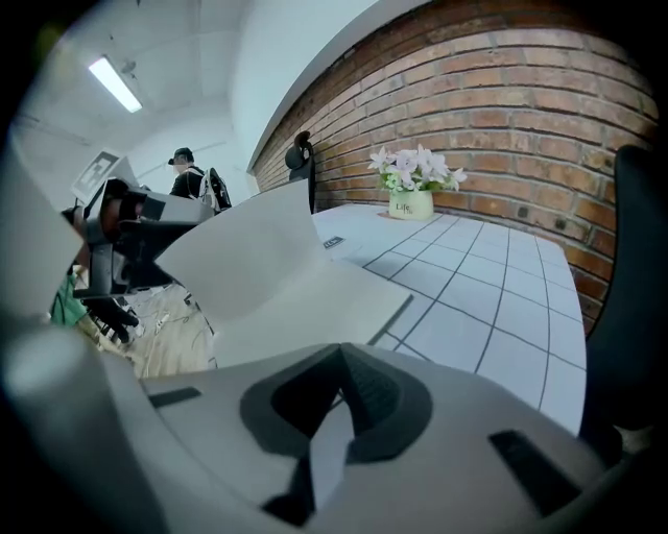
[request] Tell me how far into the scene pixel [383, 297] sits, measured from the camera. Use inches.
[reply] Approximately 7.0 inches.
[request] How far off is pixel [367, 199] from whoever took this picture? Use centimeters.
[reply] Approximately 71.3 centimeters.
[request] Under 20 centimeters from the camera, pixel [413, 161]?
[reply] No.
